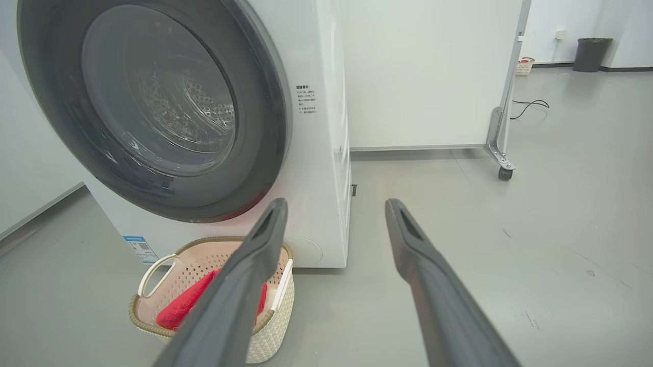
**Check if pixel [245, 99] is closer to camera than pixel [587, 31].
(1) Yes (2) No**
1

